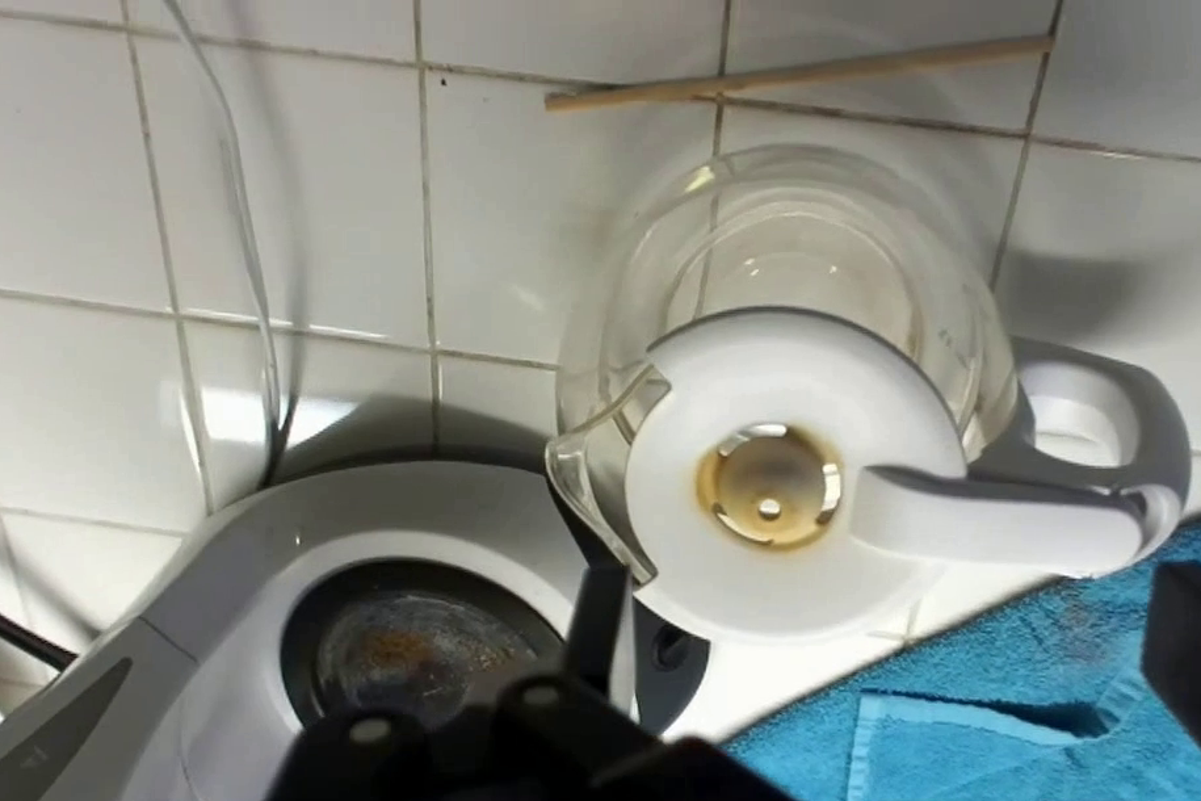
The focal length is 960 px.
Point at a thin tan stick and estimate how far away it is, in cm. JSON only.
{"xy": [797, 78], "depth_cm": 34.1}
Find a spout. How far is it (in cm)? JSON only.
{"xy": [601, 493], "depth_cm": 27.9}
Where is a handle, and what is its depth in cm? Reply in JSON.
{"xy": [1158, 426], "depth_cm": 30.3}
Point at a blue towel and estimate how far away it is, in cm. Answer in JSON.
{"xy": [1023, 658], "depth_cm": 44.4}
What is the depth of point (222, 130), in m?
0.377
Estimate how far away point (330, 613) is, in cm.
41.2
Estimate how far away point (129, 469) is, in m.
0.459
